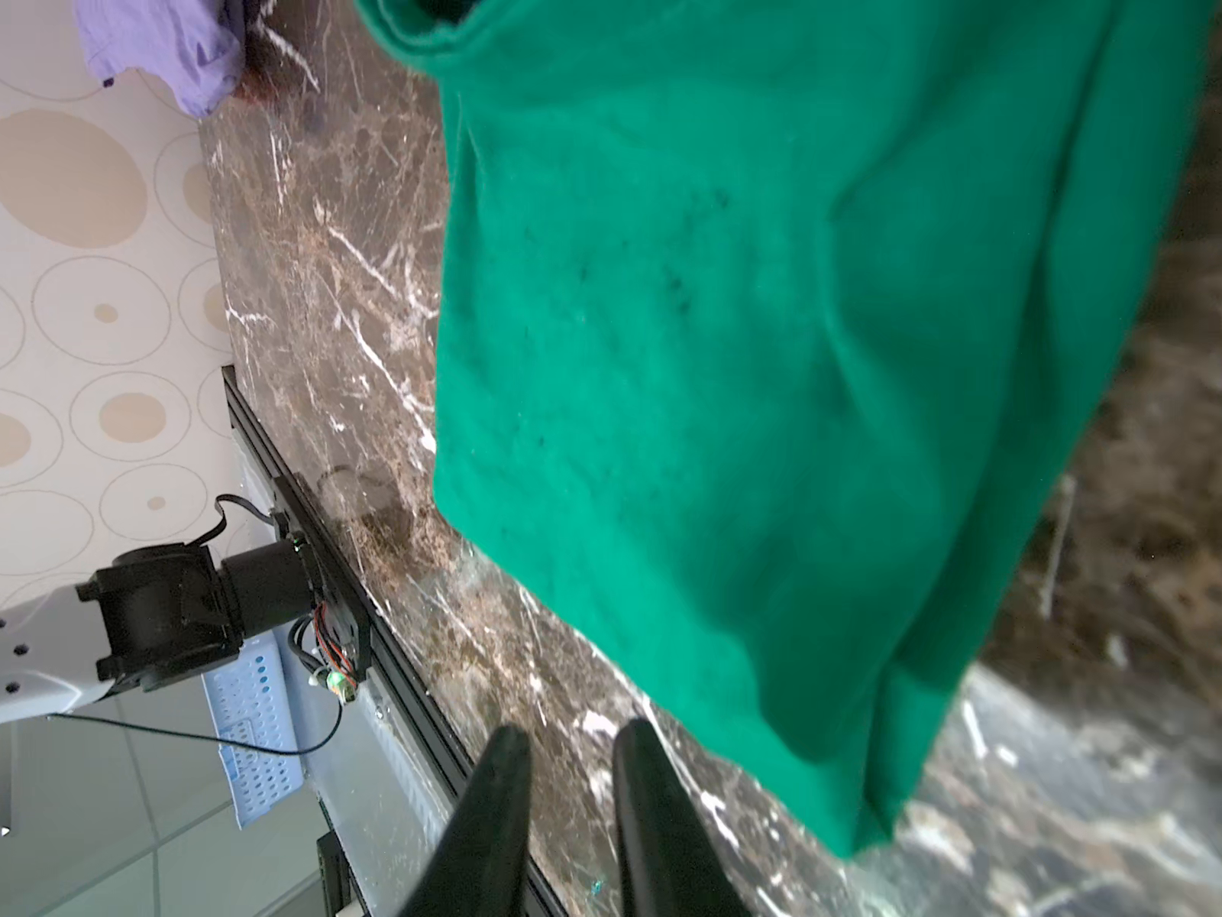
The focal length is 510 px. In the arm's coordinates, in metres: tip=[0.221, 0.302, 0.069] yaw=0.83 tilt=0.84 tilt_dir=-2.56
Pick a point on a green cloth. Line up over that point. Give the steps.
Green cloth: at (791, 396)
Spot straight below the gripper: (686, 662)
Offset right in the picture ≈ 0.017 m
Offset up in the picture ≈ 0.060 m
Picture right, in the arm's axes = (cos(yaw), sin(yaw)) = (cos(0.83), sin(0.83)) = (0.675, 0.738)
Picture up, in the arm's axes = (-sin(yaw), cos(yaw)) = (-0.738, 0.675)
Move = offset right × picture right + offset up × picture up = 0.017 × (0.675, 0.738) + 0.060 × (-0.738, 0.675) = (-0.033, 0.053) m
New position = tip + move = (0.221, 0.302) + (-0.033, 0.053) = (0.188, 0.355) m
Length of the move = √((-0.033)² + 0.053²) = 0.062 m
Lined up to begin with (within 0.02 m)? 0.062 ≥ 0.02, so no
